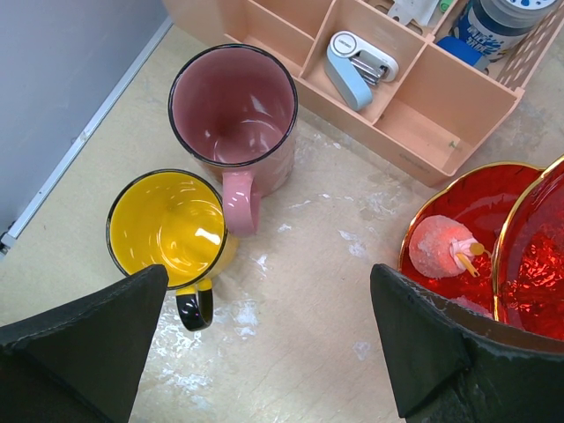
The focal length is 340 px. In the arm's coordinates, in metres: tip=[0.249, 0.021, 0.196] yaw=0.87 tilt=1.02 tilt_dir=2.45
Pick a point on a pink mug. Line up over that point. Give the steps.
Pink mug: pixel (233, 96)
Going straight down, the gripper lands at: (276, 276)
Offset right in the picture ≈ -0.035 m
Offset up in the picture ≈ 0.145 m
Picture right, in the arm's axes = (cos(yaw), sin(yaw)) = (cos(0.87), sin(0.87)) = (0.645, 0.764)
Picture up, in the arm's axes = (-sin(yaw), cos(yaw)) = (-0.764, 0.645)
Move = offset right × picture right + offset up × picture up = -0.035 × (0.645, 0.764) + 0.145 × (-0.764, 0.645) = (-0.133, 0.067) m
New position = tip + move = (0.249, 0.021) + (-0.133, 0.067) = (0.116, 0.088) m
Distance to move = √((-0.133)² + 0.067²) = 0.149 m
Lined up before moving (within 0.02 m)? 0.149 ≥ 0.02, so no
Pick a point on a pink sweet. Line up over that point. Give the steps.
Pink sweet: pixel (434, 237)
Going straight down, the gripper lands at: (276, 276)
Offset right in the picture ≈ 0.135 m
Offset up in the picture ≈ 0.032 m
Picture right, in the arm's axes = (cos(yaw), sin(yaw)) = (cos(0.87), sin(0.87)) = (0.645, 0.764)
Picture up, in the arm's axes = (-sin(yaw), cos(yaw)) = (-0.764, 0.645)
Move = offset right × picture right + offset up × picture up = 0.135 × (0.645, 0.764) + 0.032 × (-0.764, 0.645) = (0.063, 0.124) m
New position = tip + move = (0.249, 0.021) + (0.063, 0.124) = (0.312, 0.145) m
Distance to move = √(0.063² + 0.124²) = 0.139 m
Lined up before moving (within 0.02 m)? 0.139 ≥ 0.02, so no
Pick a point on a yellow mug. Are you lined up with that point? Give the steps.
Yellow mug: pixel (165, 218)
Going straight down, the gripper lands at: (276, 276)
Offset right in the picture ≈ -0.103 m
Offset up in the picture ≈ 0.053 m
Picture right, in the arm's axes = (cos(yaw), sin(yaw)) = (cos(0.87), sin(0.87)) = (0.645, 0.764)
Picture up, in the arm's axes = (-sin(yaw), cos(yaw)) = (-0.764, 0.645)
Move = offset right × picture right + offset up × picture up = -0.103 × (0.645, 0.764) + 0.053 × (-0.764, 0.645) = (-0.107, -0.045) m
New position = tip + move = (0.249, 0.021) + (-0.107, -0.045) = (0.142, -0.024) m
Distance to move = √((-0.107)² + (-0.045)²) = 0.116 m
Lined up (within 0.02 m)? 0.116 ≥ 0.02, so no
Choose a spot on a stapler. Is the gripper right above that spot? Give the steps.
Stapler: pixel (357, 65)
Going straight down, the gripper lands at: (276, 276)
Offset right in the picture ≈ 0.072 m
Offset up in the picture ≈ 0.185 m
Picture right, in the arm's axes = (cos(yaw), sin(yaw)) = (cos(0.87), sin(0.87)) = (0.645, 0.764)
Picture up, in the arm's axes = (-sin(yaw), cos(yaw)) = (-0.764, 0.645)
Move = offset right × picture right + offset up × picture up = 0.072 × (0.645, 0.764) + 0.185 × (-0.764, 0.645) = (-0.095, 0.174) m
New position = tip + move = (0.249, 0.021) + (-0.095, 0.174) = (0.154, 0.195) m
Distance to move = √((-0.095)² + 0.174²) = 0.198 m
Lined up (within 0.02 m)? 0.198 ≥ 0.02, so no
